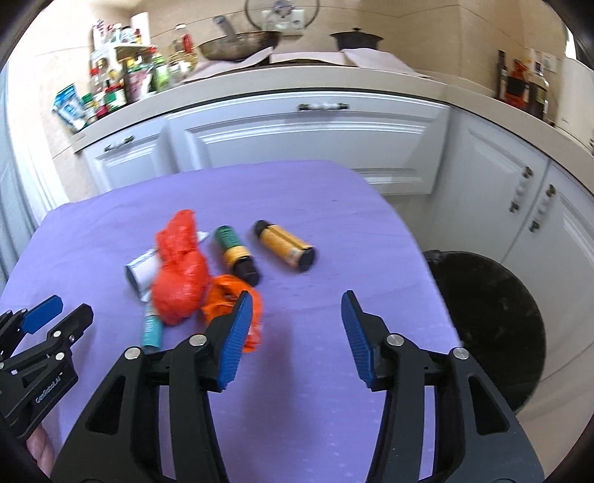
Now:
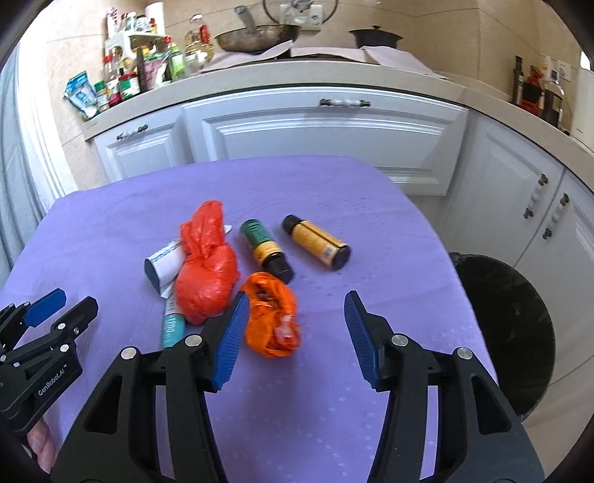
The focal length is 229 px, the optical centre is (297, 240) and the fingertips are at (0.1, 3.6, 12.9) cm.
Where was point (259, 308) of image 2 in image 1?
[221, 308]
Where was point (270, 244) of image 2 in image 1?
[239, 248]
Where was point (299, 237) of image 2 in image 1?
[266, 241]
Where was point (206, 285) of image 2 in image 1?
[177, 288]
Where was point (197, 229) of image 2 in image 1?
[171, 237]
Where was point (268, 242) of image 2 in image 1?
[237, 246]
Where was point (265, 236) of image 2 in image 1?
[235, 241]
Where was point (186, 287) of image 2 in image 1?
[160, 290]
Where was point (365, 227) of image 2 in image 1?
[334, 229]
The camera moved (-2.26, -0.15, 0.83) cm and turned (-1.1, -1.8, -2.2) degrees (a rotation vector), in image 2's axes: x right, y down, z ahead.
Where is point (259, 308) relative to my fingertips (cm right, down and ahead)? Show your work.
In image 1: (221, 308)
Lens distortion: too large to triangulate
Depth by eye ~ 13.4 cm
Right of the camera = (x - centre x) * depth / focal length = (259 - 297) * 13.4 / 229 = -2.2 cm
Down from the camera = (y - centre y) * depth / focal length = (308 - 240) * 13.4 / 229 = 4.0 cm
From the fingertips = (right, down, depth) - fingertips = (-2.2, 4.0, 13.4) - (0.1, 3.6, 12.9) = (-2.3, 0.4, 0.5) cm
Would closing now pinch that exact spot? maybe
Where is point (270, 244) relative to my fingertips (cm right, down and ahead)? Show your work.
In image 1: (239, 248)
Lens distortion: small
With the camera's turn undone = (239, 248) rotated by (1.1, 1.8, 2.2) degrees = (246, 241)
Disparity in x = 246 - 270 = -24 px
Pixels from centre = 246 - 297 = -51 px
Depth = (focal length * move right - pixels from centre * move ahead) / disparity = (229 * (-2.26) - (-51) * 0.83) / (-24) = (-517.54 - (-42.33)) / (-24) = -475.21 / (-24) = 19.8 cm
Right of the camera = (x - centre x) * depth / focal length = (270 - 297) * 19.8 / 229 = -2.3 cm
Down from the camera = (y - centre y) * depth / focal length = (244 - 240) * 19.8 / 229 = 0.3 cm
From the fingertips = (right, down, depth) - fingertips = (-2.3, 0.3, 19.8) - (0.1, 3.6, 12.9) = (-2.4, -3.3, 6.9) cm
Would closing now pinch that exact spot? no
